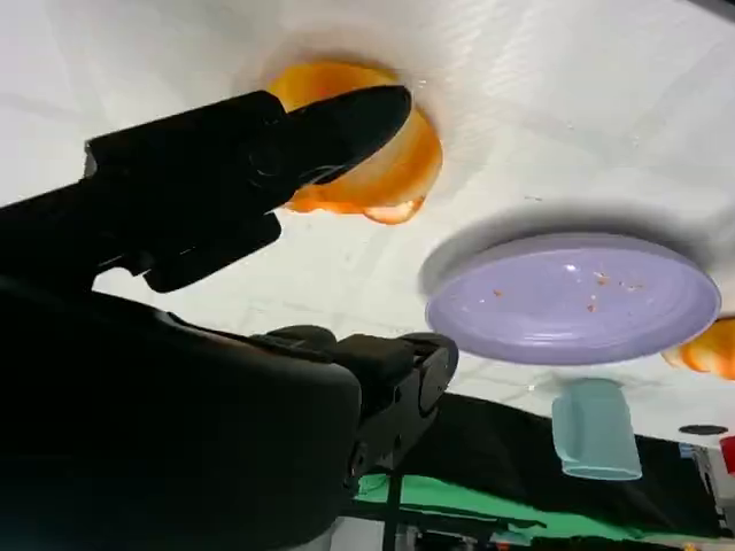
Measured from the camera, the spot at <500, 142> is 8.9 inches away.
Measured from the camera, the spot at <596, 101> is 7.9 inches away.
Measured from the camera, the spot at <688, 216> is 10.2 inches away.
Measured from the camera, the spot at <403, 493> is 33.7 inches away.
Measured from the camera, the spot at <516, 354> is 16.1 inches away.
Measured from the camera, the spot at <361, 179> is 7.8 inches away.
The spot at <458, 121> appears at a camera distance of 8.5 inches.
